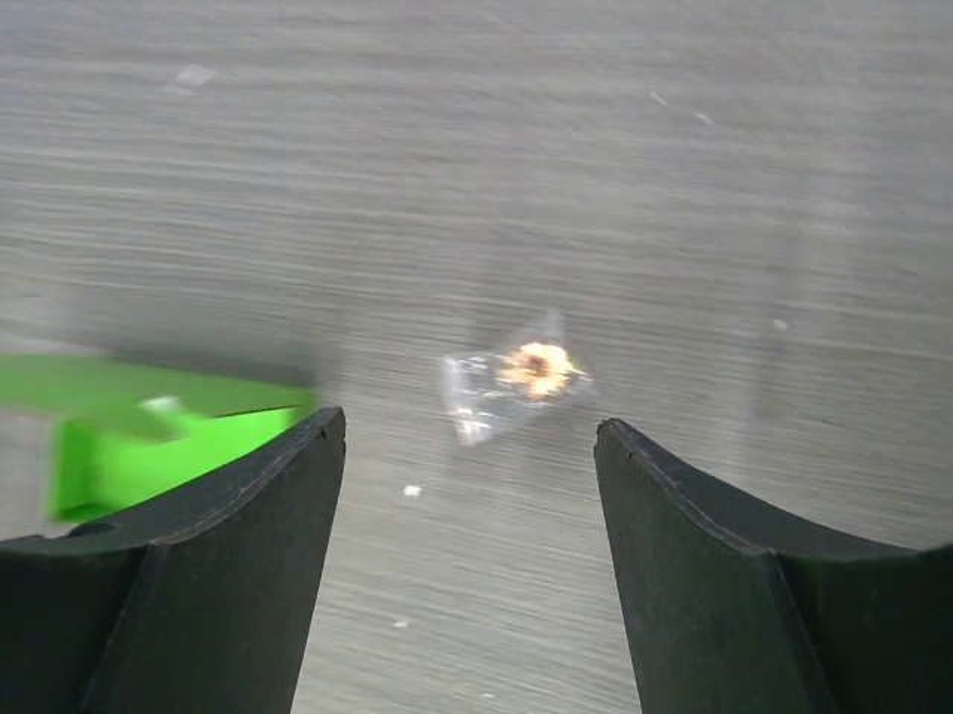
Query: What's the camera depth reading for the green box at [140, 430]? (Unit: inches)
Result: The estimated depth of the green box from the camera is 6.6 in.
Query: For alignment with the green box, would you move the gripper left or right?
Result: To center on the green box, the arm must translate left.
